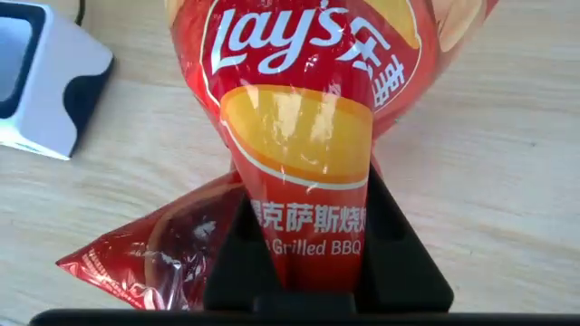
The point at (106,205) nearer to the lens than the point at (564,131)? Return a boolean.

false

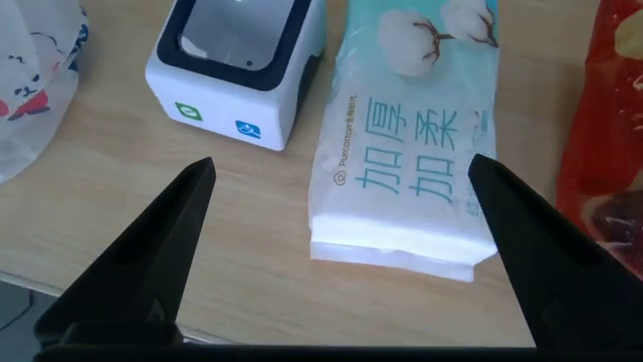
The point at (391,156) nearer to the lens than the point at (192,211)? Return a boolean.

false

